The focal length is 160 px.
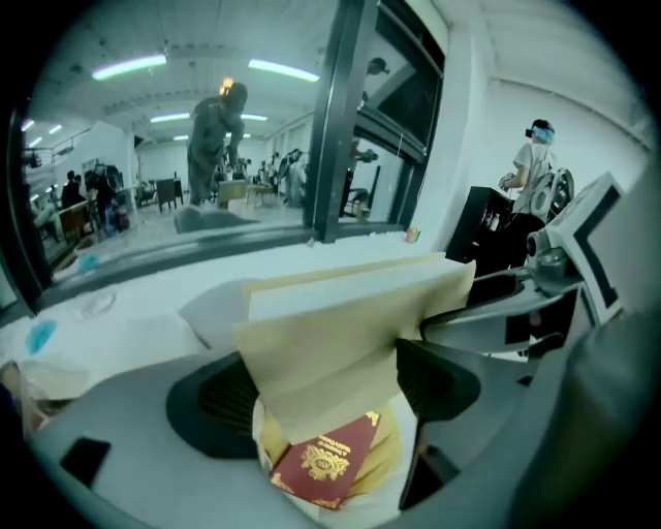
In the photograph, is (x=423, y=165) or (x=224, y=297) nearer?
(x=224, y=297)

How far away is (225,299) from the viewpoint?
0.294m

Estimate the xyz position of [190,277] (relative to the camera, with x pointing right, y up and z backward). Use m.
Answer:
(-0.486, -0.036, -0.438)

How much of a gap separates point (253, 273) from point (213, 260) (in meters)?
0.197

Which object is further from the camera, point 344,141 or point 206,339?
point 344,141

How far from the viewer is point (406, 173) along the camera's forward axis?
1.123 m

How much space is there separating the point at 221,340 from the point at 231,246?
434 millimetres

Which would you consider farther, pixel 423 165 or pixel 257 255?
pixel 423 165

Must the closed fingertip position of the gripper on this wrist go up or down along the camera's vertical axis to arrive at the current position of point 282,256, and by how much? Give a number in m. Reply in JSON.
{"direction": "up", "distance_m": 0.098}

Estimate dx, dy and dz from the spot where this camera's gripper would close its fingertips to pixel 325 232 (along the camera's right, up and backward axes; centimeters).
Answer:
(-2.4, 22.7, -66.7)

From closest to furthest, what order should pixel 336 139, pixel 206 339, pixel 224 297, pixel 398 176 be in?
pixel 206 339
pixel 224 297
pixel 336 139
pixel 398 176

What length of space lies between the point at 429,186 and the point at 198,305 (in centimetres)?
151.7

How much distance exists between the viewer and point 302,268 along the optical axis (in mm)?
600

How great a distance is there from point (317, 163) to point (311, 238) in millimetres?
385

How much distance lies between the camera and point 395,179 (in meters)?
1.204

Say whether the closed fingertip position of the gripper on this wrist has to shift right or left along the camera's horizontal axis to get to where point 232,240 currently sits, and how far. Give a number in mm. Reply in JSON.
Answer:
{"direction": "left", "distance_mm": 426}

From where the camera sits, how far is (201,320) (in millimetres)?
241

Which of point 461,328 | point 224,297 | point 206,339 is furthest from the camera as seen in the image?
point 224,297

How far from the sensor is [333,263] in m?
0.667

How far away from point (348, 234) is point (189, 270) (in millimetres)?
848

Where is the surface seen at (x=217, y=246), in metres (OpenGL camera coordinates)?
(-0.451, 0.084, -0.546)

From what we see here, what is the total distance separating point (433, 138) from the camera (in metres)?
0.865

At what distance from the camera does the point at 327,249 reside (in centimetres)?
77.3

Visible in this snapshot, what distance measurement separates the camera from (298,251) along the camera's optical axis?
70.3 cm

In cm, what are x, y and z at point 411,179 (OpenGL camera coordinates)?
(70.3, 74.9, -112.4)

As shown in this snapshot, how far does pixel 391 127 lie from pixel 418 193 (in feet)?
2.046

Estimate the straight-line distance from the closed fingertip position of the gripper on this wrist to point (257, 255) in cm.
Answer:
60.5
